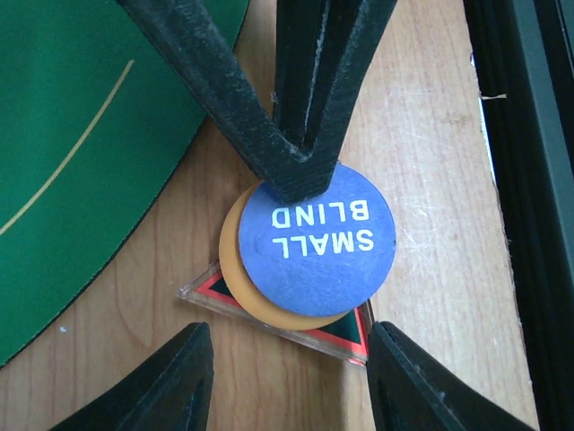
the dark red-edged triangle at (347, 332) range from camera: 11.1 cm.
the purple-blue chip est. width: 4.6 cm.
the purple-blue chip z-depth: 10.3 cm.
